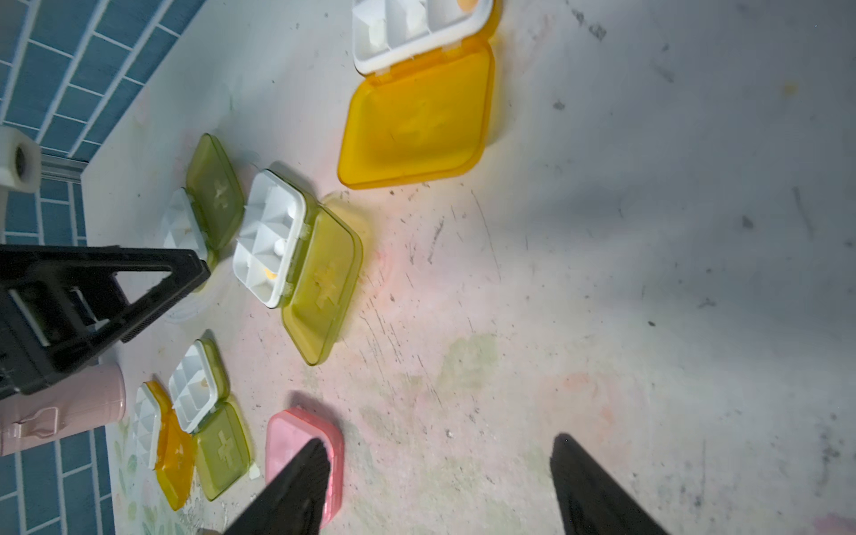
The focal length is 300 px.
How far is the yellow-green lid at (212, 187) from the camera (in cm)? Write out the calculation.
True size ≈ 10.4 cm
Edges: (197, 145), (231, 238)
Apparent size = √((231 − 197)² + (238 − 145)²) = 99 px
Distance from the camera = focal length × true size / apparent size = 300 × 10.4 / 99 = 31.5 cm
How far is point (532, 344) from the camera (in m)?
0.162
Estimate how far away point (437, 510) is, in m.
0.193
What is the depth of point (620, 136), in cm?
13.9
